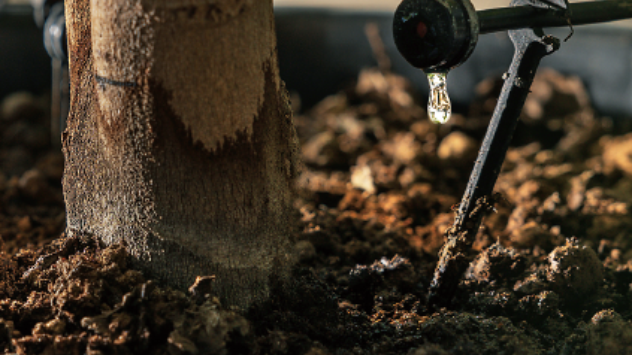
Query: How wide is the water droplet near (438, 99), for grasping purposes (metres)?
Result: approx. 0.007 meters
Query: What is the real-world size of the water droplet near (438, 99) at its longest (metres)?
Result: approx. 0.017 meters
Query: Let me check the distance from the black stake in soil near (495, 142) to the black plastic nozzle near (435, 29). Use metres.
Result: approx. 0.061 meters
